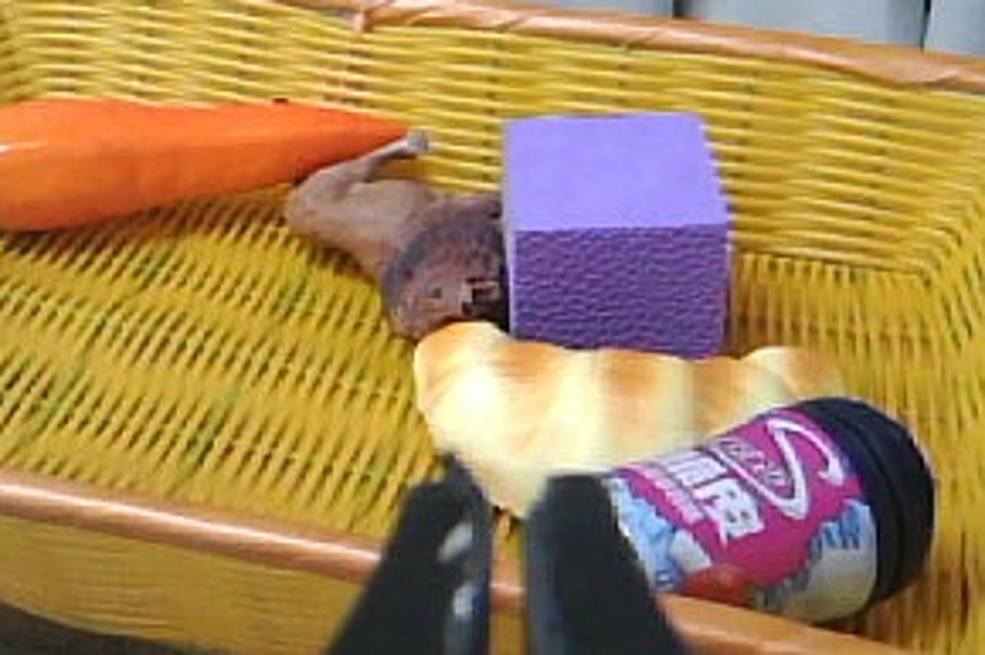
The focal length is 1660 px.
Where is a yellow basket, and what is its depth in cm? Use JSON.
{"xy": [137, 425], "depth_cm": 45.0}
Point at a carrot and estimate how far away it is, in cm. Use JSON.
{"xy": [56, 161], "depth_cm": 51.3}
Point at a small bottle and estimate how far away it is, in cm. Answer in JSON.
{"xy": [796, 517], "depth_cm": 35.8}
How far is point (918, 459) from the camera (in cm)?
37.2
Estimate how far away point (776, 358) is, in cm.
43.6
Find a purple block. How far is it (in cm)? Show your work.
Pixel: (613, 198)
Opposite edges: (507, 235), (728, 235)
Span in the image = 728 − 507 = 221 px
True span ≈ 5.9 cm
Depth = focal length × true span / span in the image = 1660 × 5.9 / 221 = 44.3 cm
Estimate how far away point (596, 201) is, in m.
0.454
